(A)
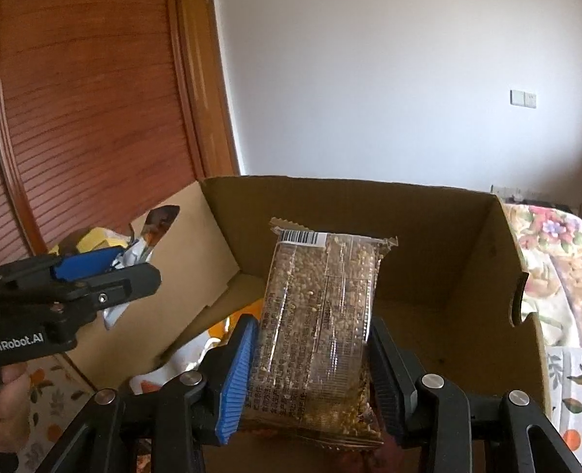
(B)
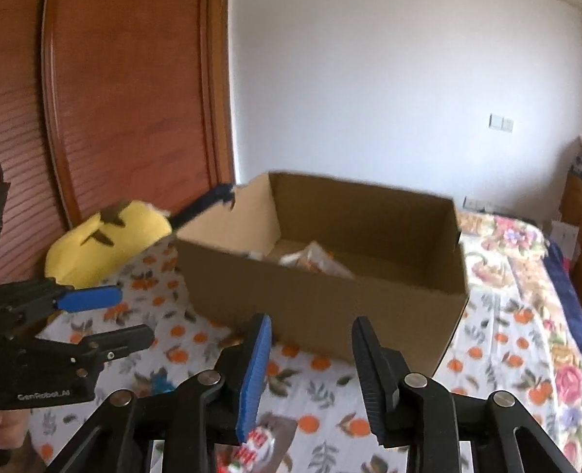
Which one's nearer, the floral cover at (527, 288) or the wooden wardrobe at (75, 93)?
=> The wooden wardrobe
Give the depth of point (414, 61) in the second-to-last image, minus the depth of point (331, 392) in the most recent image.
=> 113 cm
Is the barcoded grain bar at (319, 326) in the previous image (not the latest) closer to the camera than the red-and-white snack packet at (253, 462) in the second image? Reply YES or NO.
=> YES
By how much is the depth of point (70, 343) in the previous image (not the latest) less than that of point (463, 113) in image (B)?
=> 147 cm
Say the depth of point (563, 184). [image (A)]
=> 126 cm
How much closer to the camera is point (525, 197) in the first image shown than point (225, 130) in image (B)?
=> 69 cm
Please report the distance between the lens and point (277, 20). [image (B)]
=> 174 cm
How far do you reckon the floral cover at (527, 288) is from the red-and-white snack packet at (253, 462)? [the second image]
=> 96 cm
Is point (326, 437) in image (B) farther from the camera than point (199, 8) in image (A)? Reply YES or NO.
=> NO
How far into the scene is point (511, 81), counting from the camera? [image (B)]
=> 132 cm
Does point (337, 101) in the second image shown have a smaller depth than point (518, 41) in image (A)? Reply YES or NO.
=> NO
